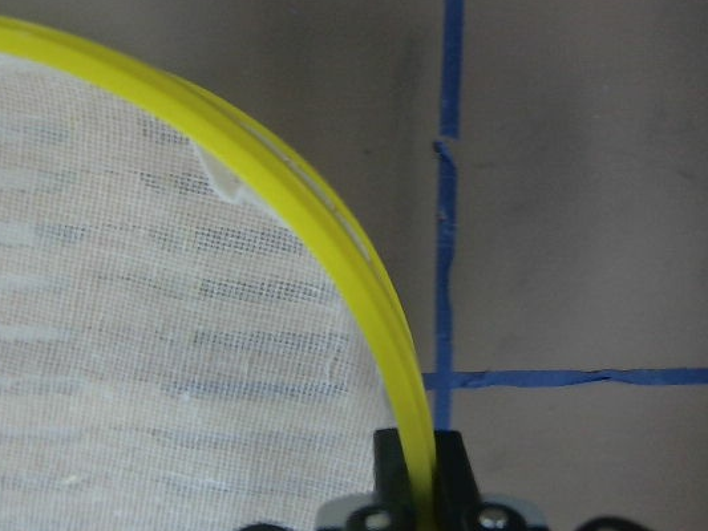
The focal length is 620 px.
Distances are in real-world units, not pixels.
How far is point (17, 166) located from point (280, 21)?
0.190m

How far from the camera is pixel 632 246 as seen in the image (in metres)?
0.333

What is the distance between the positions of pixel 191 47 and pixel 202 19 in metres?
0.015

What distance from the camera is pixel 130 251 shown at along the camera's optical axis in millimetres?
165

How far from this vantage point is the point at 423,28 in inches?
12.28

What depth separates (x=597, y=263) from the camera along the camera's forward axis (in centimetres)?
33.5

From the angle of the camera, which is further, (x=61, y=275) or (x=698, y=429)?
(x=698, y=429)

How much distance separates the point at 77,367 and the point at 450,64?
0.761ft

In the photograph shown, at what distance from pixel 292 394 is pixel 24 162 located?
0.299 feet

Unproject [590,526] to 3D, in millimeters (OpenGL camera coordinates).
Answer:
(42, -47, -111)

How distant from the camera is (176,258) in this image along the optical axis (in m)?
0.165

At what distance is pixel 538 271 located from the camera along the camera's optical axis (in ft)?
1.101

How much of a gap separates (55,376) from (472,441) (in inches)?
9.67

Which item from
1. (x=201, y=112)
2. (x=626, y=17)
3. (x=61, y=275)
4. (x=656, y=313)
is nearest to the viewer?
(x=201, y=112)

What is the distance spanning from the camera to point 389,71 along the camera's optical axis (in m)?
0.316

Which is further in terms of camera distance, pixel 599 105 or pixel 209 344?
pixel 599 105

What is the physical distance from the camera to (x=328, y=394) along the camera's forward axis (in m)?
0.168

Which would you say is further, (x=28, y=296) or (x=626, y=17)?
(x=626, y=17)

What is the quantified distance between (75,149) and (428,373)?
238 mm

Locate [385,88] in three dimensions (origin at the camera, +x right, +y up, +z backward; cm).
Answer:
(1.7, 9.2, -31.7)

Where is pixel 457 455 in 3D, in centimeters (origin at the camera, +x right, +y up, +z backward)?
(2.4, -4.4, -14.3)

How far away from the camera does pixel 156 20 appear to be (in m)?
0.311

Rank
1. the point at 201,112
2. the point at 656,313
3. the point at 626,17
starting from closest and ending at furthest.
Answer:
the point at 201,112 < the point at 626,17 < the point at 656,313
